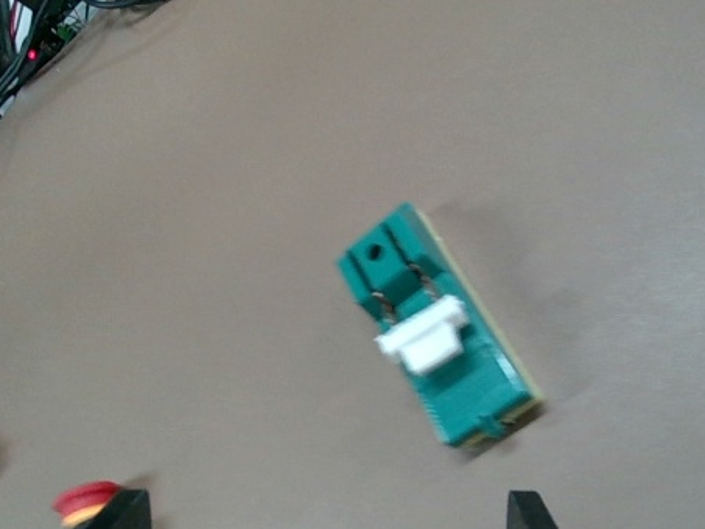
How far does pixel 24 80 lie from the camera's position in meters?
0.62

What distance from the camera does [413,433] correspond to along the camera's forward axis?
0.30m

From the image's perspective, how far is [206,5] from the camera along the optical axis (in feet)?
1.65

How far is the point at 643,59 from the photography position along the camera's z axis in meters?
0.29

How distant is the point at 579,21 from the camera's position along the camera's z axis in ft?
1.04

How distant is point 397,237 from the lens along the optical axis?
0.926ft

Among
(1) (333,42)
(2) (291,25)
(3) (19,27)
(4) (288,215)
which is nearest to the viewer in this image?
(4) (288,215)

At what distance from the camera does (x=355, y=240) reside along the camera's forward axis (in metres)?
0.35

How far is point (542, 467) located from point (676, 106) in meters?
0.18

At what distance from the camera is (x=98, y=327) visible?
455 mm

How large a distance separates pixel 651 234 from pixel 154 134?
0.38 m

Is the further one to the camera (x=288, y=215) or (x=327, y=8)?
(x=327, y=8)

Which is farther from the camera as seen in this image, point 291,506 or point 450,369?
point 291,506

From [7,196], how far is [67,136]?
9.1cm

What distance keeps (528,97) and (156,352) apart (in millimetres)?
287

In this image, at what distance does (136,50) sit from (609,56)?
15.80 inches

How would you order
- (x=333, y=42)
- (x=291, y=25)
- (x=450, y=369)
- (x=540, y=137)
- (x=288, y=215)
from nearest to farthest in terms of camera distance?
(x=450, y=369)
(x=540, y=137)
(x=288, y=215)
(x=333, y=42)
(x=291, y=25)

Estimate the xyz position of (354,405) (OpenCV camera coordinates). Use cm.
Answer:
(0.1, 7.6, 32.0)

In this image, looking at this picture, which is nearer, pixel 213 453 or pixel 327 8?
pixel 213 453

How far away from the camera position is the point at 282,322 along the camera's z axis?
0.36 meters

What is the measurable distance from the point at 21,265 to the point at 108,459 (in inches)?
8.76

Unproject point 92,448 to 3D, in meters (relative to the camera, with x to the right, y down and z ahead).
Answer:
(-0.181, 0.129, 0.420)

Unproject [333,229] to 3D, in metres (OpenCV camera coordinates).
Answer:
(-0.011, -0.020, 0.364)
